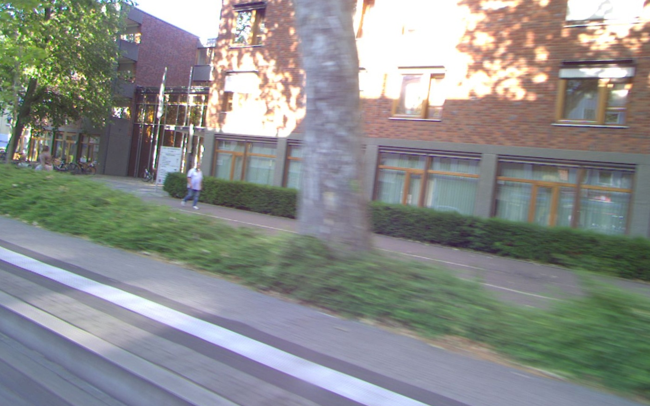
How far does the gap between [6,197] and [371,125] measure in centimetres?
1213

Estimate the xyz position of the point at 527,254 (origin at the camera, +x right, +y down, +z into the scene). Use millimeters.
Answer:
(5752, 1424, 12881)

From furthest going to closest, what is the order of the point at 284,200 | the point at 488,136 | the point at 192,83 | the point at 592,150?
the point at 192,83
the point at 284,200
the point at 488,136
the point at 592,150

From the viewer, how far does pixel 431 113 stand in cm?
1708

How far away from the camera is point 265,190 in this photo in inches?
713

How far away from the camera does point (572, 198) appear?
46.9 ft

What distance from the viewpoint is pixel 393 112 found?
684 inches

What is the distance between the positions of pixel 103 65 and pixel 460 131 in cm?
2674

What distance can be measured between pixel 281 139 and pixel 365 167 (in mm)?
15063

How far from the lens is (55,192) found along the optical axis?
28.8 feet

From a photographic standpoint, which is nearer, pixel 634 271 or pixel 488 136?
pixel 634 271

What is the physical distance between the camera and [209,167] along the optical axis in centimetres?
2266

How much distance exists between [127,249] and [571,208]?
42.7ft

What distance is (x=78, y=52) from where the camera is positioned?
31683 mm

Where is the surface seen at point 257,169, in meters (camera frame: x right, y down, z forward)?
(-3.14, -1.51, 21.65)

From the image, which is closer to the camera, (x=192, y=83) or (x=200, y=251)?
(x=200, y=251)

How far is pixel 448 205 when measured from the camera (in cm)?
1648

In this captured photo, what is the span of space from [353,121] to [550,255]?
969 centimetres

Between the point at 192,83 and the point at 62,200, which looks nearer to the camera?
the point at 62,200

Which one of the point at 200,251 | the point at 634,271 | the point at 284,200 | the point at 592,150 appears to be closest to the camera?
the point at 200,251

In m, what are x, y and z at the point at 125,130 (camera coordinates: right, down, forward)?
(-16.43, -5.78, 38.78)

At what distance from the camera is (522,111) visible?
48.5 ft

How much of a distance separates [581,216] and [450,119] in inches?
206
